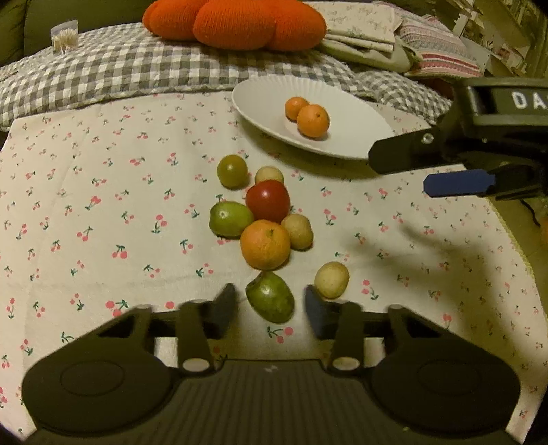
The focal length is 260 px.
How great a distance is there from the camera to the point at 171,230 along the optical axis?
19.5 centimetres

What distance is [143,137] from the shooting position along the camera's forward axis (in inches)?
10.18

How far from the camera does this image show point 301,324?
0.17 m

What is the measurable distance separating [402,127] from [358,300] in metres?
0.37

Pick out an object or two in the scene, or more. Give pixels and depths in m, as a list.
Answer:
- red tomato [268, 201]: 0.201 m
- orange pumpkin cushion [236, 24]: 0.285 m
- white ribbed plate [342, 144]: 0.302 m

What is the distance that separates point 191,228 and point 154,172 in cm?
8.2

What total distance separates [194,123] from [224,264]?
0.20 metres

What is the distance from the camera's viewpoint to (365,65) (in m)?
0.54

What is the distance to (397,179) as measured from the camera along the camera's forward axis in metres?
0.30

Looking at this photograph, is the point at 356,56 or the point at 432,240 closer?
the point at 432,240

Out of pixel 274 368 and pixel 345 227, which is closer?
pixel 274 368

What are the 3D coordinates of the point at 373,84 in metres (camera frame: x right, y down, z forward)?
(0.238, -0.339, 0.489)

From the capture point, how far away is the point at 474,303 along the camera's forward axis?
19.9 centimetres

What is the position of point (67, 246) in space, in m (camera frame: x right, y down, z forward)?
(-0.171, 0.014, 0.165)

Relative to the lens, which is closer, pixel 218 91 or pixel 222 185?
pixel 222 185

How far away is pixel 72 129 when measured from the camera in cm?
25.5

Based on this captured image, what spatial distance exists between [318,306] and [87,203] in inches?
8.58

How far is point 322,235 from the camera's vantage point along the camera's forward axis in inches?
8.68
